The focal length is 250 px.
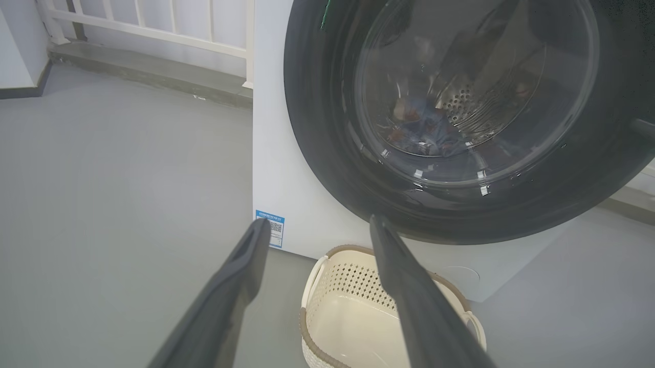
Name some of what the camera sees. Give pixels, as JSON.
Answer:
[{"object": "clothes", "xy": [424, 135]}]

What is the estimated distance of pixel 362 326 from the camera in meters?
0.521

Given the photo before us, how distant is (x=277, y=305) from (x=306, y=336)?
188mm

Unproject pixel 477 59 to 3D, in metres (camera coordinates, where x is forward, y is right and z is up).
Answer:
(0.343, 0.212, 0.170)

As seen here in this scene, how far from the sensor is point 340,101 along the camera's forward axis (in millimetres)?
372

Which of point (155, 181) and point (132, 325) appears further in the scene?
point (155, 181)

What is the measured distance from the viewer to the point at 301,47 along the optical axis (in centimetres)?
31.3

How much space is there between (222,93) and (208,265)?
0.819 meters

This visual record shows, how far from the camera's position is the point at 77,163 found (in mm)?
731

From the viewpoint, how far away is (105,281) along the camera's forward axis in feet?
1.619

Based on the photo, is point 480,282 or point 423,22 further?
point 480,282

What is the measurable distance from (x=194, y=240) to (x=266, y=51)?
489mm

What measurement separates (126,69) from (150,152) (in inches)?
24.19

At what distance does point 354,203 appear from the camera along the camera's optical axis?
0.436 meters

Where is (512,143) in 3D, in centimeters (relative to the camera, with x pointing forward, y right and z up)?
(38.0, 28.8, 5.5)

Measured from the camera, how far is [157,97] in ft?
3.508

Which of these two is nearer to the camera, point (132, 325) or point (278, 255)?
point (132, 325)

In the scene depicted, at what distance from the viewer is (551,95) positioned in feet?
1.064
